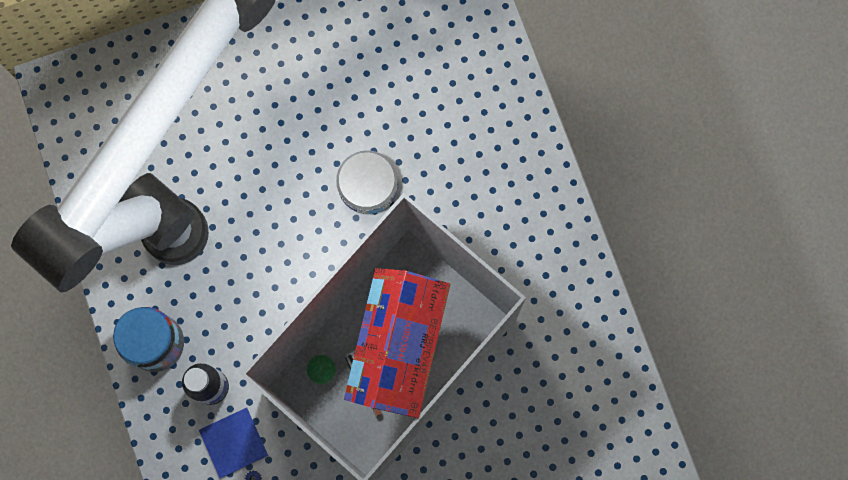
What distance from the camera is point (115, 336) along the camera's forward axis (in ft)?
5.95

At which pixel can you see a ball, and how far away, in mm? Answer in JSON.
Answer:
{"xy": [321, 369], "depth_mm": 1858}

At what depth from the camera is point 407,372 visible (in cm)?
165.9

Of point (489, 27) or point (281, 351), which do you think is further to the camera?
point (489, 27)

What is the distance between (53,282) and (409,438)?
50.6cm

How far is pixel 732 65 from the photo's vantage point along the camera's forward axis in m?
2.64

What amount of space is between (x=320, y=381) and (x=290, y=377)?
0.05m

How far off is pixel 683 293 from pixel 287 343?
40.33 inches

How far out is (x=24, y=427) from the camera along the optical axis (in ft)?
8.30

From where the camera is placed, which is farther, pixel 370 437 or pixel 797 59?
pixel 797 59

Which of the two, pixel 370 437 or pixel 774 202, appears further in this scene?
pixel 774 202

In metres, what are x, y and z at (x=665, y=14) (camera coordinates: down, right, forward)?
(-0.434, 0.465, 2.659)

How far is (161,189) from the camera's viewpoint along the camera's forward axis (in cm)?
177.4

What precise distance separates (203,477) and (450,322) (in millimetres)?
397

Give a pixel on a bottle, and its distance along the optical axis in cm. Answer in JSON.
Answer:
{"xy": [205, 384], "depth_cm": 177.7}

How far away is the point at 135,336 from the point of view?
181.4cm

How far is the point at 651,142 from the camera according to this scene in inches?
102.88

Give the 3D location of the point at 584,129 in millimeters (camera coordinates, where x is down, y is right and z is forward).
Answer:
(-209, 304, 2619)

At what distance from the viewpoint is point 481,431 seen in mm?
1883
